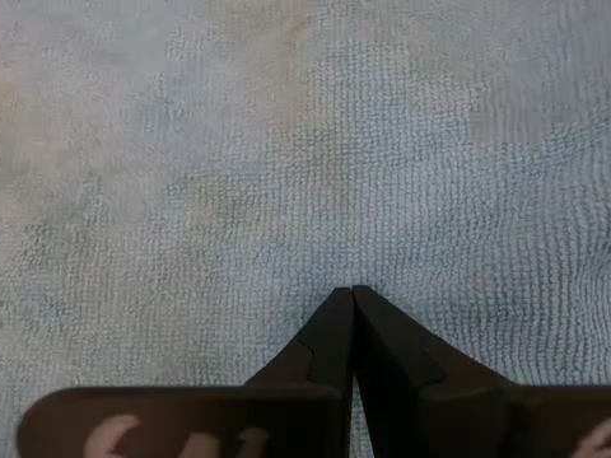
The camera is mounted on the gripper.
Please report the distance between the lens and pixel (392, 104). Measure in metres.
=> 0.114
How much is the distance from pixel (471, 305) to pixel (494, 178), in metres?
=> 0.033
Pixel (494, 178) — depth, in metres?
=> 0.106
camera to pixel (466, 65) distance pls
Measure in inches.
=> 4.4
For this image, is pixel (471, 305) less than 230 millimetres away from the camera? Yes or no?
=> Yes.
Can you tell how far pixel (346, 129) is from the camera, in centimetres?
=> 11.5
